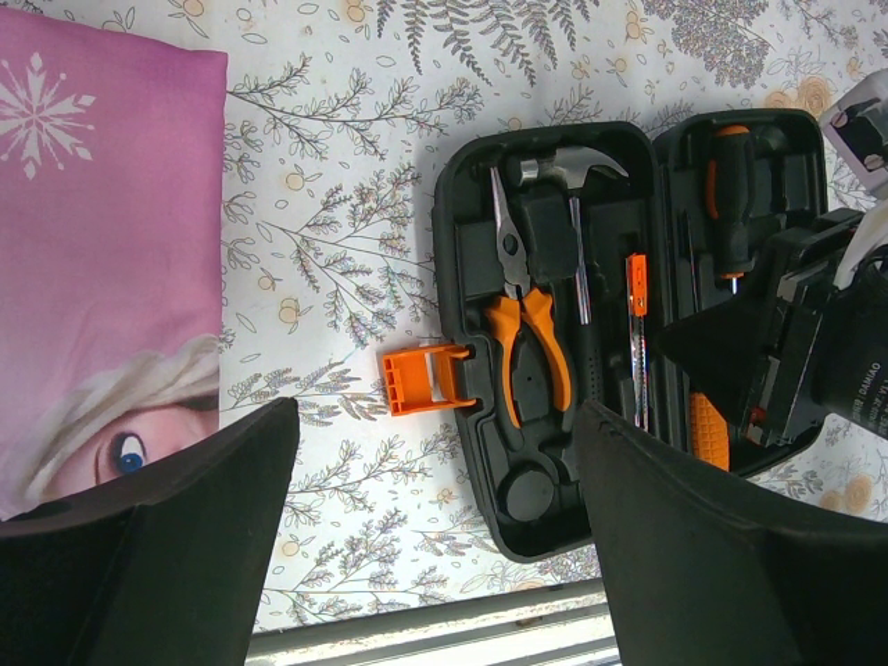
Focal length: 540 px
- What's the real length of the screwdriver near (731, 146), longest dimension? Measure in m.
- 0.101 m
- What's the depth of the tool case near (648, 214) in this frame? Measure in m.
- 0.331 m
